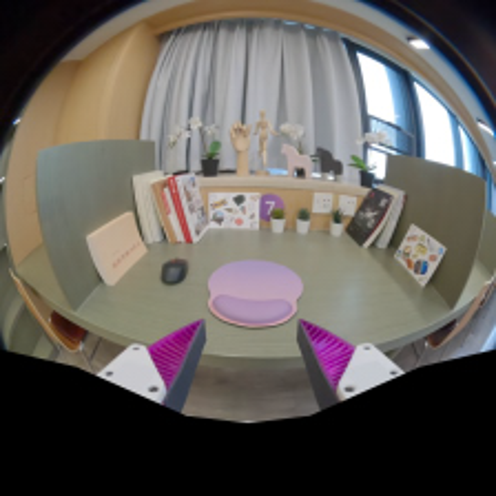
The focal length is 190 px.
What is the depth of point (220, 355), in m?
0.286
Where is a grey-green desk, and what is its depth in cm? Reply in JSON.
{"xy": [333, 284], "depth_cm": 46.2}
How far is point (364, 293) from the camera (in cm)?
41.9
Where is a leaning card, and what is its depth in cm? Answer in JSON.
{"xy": [114, 246], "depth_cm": 46.6}
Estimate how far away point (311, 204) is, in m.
0.776
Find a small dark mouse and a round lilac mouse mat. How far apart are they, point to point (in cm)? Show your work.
Small dark mouse: pixel (173, 273), depth ≈ 46.0 cm
Round lilac mouse mat: pixel (255, 291), depth ≈ 44.2 cm
Gap in the image plane ≈ 20.7 cm
Depth gap = 46.0 - 44.2 = 1.8 cm
Total distance = √(gap in the image plane² + depth gap²) = √(20.7² + 1.8²) = 20.8 cm
